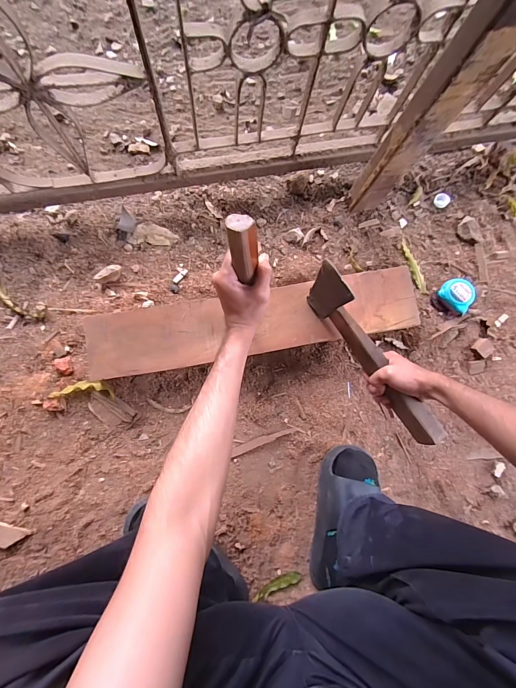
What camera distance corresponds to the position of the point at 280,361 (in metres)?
0.64

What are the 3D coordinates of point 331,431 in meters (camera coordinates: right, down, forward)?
(0.143, 0.170, 0.625)

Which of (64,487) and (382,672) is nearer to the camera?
(382,672)

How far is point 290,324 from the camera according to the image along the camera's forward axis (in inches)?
23.26

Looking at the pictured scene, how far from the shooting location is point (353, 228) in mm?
679

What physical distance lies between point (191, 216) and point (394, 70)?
2.105 ft

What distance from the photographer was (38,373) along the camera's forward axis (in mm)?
596

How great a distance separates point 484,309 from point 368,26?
555 mm

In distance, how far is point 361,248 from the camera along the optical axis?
26.64 inches

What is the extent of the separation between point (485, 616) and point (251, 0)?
659 mm

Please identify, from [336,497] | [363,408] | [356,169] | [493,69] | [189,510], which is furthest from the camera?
[356,169]

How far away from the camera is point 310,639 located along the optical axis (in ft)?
1.31

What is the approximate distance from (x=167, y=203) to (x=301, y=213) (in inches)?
11.37

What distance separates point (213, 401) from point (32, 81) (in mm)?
446

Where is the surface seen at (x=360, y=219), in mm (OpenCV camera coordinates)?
(216, -263, 681)

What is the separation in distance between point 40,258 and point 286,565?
75.8 cm

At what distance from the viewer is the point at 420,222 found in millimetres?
704

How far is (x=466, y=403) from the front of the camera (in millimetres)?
420

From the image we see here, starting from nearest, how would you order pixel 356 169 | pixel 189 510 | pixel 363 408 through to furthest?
pixel 189 510 < pixel 363 408 < pixel 356 169

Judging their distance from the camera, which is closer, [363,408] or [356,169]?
[363,408]

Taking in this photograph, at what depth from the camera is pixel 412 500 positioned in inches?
25.26

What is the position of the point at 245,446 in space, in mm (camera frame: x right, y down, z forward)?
(-24, 193, 610)

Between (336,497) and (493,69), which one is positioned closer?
(493,69)
